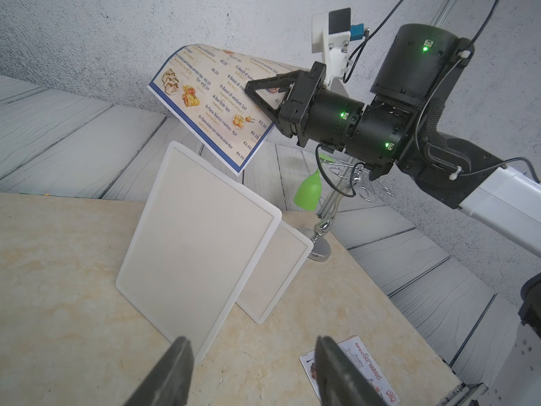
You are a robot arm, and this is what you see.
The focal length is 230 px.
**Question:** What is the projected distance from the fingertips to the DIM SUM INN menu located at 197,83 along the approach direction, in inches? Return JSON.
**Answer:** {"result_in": 12.0}

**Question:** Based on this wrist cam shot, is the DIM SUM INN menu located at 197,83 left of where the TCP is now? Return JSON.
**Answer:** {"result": true}

